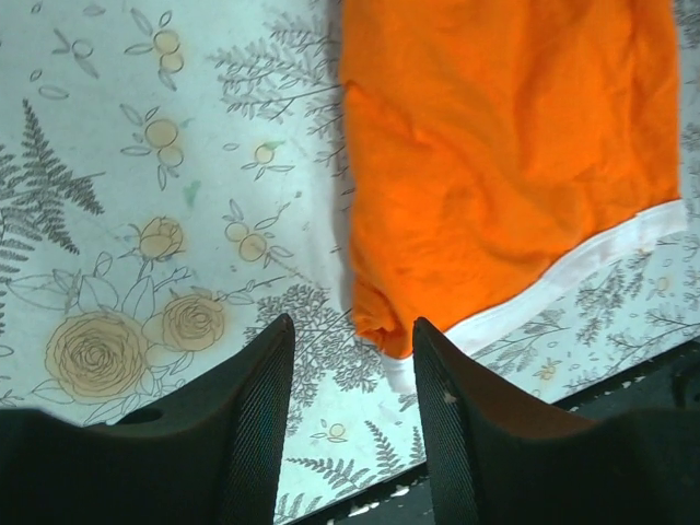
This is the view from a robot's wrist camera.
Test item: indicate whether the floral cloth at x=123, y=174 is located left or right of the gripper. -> left
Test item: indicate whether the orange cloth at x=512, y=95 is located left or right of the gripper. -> right
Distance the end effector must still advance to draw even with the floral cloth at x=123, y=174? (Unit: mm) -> 72
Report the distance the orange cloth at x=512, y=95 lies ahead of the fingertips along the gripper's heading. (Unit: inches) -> 4.9
